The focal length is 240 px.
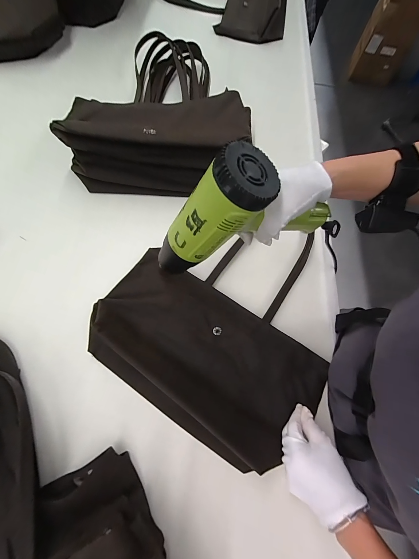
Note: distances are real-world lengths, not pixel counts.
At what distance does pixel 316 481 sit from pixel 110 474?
27.9 centimetres

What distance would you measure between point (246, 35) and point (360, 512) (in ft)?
3.768

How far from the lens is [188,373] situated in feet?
1.330

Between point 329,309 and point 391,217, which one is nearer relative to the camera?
point 391,217

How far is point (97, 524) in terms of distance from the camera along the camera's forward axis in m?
0.290

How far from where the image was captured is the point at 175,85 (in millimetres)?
618

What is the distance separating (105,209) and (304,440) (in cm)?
57.1

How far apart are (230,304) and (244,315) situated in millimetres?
32

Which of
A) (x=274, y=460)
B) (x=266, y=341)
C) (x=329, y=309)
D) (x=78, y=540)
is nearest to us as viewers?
(x=78, y=540)

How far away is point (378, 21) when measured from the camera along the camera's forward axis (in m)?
1.590

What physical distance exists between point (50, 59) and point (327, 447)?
3.857 ft

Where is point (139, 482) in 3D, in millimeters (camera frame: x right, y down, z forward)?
(-103, 300, 357)

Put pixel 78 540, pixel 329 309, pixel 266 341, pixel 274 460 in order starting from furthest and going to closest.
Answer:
1. pixel 329 309
2. pixel 266 341
3. pixel 274 460
4. pixel 78 540

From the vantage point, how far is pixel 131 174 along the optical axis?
20.78 inches

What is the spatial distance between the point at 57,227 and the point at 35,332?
224mm

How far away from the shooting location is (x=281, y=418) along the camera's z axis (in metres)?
0.390

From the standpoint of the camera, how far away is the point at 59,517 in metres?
0.303

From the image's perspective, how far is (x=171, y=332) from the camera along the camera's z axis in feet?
1.442

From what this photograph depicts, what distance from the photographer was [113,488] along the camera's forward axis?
0.328m

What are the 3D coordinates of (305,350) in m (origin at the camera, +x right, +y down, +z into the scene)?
(0.170, 0.125, 0.430)

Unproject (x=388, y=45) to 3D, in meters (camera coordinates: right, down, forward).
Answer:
(1.227, -1.607, 1.660)

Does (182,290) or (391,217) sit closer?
(391,217)

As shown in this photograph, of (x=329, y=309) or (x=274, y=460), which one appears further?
(x=329, y=309)
